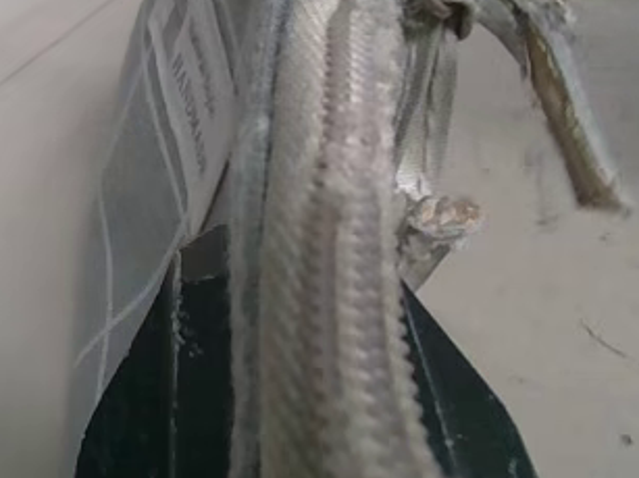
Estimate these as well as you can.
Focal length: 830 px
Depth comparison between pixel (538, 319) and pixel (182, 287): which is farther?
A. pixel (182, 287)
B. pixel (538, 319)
B
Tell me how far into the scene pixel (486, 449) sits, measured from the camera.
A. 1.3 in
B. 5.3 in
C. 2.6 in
C
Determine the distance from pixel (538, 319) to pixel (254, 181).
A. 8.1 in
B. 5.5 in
B
